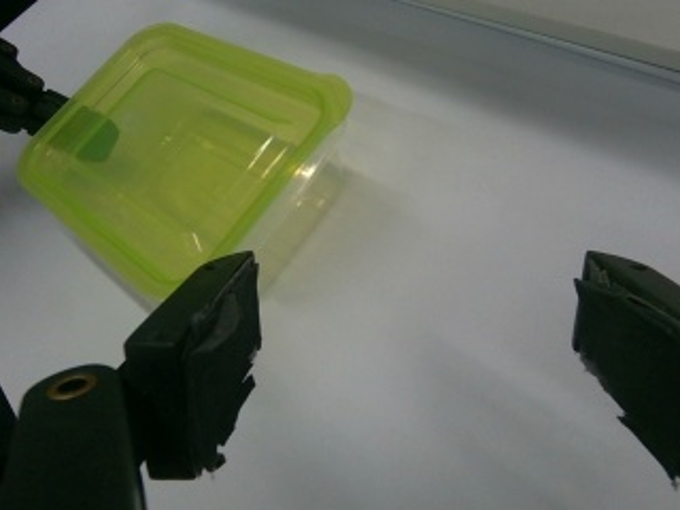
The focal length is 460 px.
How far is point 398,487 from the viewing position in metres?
0.161

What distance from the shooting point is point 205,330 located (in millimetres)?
76

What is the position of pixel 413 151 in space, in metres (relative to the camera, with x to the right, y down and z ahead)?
(0.036, -0.050, 0.223)

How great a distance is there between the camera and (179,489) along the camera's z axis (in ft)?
0.626

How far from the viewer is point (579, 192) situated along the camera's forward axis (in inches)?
7.23

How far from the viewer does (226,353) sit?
0.266 feet

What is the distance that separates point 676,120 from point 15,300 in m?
0.347

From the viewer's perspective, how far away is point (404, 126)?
232 millimetres

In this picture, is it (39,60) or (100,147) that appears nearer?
(100,147)

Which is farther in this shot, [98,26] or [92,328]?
[98,26]

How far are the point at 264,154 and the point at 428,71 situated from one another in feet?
0.318

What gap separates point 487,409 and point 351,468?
0.179 feet

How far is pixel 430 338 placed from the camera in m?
0.180

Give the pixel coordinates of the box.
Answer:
(183, 160)

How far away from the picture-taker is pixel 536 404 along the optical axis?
0.156m

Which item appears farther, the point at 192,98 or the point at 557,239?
the point at 192,98

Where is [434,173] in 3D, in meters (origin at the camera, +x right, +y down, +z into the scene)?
(0.045, -0.038, 0.213)

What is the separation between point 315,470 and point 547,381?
0.092 m
